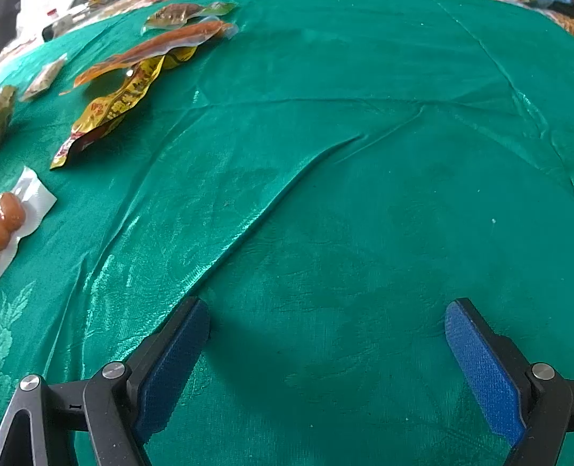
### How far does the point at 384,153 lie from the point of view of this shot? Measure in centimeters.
About 15.3 cm.

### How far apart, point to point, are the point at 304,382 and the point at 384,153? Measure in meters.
About 0.112 m.

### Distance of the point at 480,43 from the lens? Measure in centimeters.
About 22.6 cm.

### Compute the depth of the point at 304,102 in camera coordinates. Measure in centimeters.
About 18.3 cm.

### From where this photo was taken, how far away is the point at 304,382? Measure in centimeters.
About 10.0 cm.

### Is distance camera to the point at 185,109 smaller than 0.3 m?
Yes.

